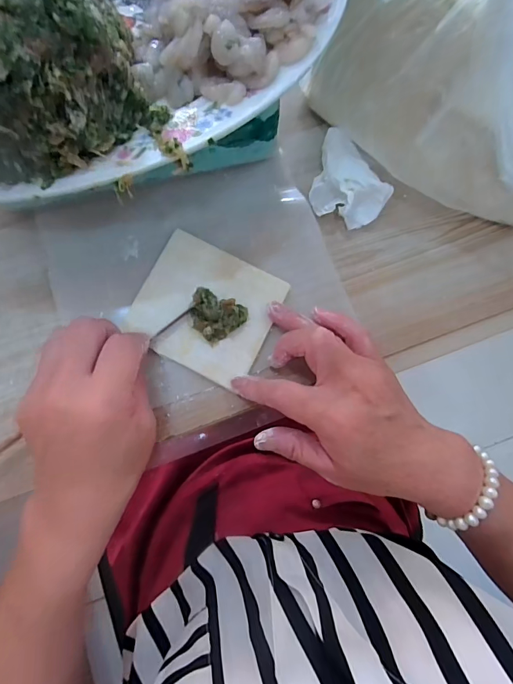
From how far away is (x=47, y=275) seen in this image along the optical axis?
28.9cm

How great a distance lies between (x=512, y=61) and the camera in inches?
8.92

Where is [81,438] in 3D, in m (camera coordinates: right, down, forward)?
(-0.093, 0.051, 0.207)

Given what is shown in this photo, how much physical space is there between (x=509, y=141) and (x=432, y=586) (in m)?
0.275

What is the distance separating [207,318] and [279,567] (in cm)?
18.1

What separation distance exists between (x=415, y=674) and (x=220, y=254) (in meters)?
0.278

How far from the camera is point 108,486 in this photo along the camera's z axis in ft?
0.707

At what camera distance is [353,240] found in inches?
12.35

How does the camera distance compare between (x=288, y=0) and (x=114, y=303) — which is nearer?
(x=288, y=0)

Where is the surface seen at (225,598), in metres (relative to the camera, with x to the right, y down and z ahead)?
(-0.022, 0.184, 0.279)

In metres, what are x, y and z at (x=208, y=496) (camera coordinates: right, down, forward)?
(-0.055, 0.175, 0.443)

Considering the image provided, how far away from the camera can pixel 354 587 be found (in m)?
0.261

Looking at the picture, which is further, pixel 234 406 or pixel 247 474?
pixel 247 474

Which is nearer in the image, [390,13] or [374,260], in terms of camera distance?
[390,13]

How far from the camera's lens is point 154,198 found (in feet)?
1.023

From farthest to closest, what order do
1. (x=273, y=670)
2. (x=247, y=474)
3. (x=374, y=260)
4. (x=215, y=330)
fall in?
(x=247, y=474) > (x=374, y=260) > (x=215, y=330) > (x=273, y=670)

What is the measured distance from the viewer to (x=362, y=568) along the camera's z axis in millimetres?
272

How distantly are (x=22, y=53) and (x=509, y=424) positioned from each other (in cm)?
144.2

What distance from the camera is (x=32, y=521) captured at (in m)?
0.225

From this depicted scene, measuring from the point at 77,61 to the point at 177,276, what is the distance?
0.142 meters

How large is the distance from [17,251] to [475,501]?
0.375 m

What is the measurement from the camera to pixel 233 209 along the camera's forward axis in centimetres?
31.0

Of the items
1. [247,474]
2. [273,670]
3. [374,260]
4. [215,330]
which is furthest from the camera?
[247,474]
